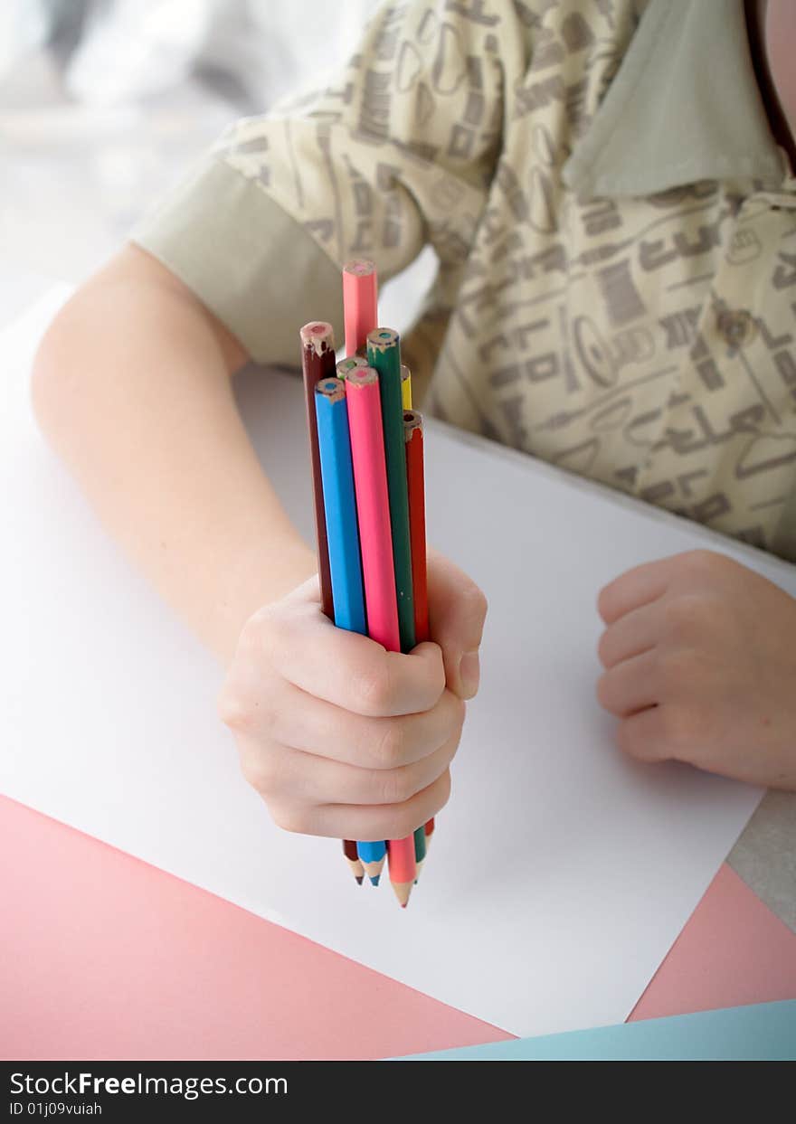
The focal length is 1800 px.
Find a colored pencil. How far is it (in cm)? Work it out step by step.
Position in the image: (399, 535)
Edges: (390, 328), (403, 903)
Size in the image = sqrt((403 - 390)^2 + (903 - 328)^2) = 575 px
Physical size: about 16.4 cm
Distance = focal length * physical size / size in the image = 1800 * 16.4 / 575 = 51.3 cm
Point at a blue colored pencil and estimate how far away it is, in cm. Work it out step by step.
Position in the image: (342, 541)
Edges: (328, 379), (374, 883)
Size in the image = sqrt((374 - 328)^2 + (883 - 379)^2) = 506 px
Physical size: about 14.6 cm
Distance = focal length * physical size / size in the image = 1800 * 14.6 / 506 = 51.9 cm
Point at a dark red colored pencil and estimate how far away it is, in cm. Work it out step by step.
Position in the image: (313, 374)
Edges: (313, 320), (357, 878)
Size in the image = sqrt((357 - 313)^2 + (878 - 320)^2) = 560 px
Physical size: about 15.3 cm
Distance = focal length * physical size / size in the image = 1800 * 15.3 / 560 = 49.2 cm
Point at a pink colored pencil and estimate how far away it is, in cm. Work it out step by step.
Position in the image: (377, 560)
Edges: (359, 366), (403, 906)
Size in the image = sqrt((403 - 359)^2 + (906 - 366)^2) = 542 px
Physical size: about 15.7 cm
Distance = focal length * physical size / size in the image = 1800 * 15.7 / 542 = 52.1 cm
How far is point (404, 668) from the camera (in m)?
0.571
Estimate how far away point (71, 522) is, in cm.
78.8
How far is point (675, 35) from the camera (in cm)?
77.7
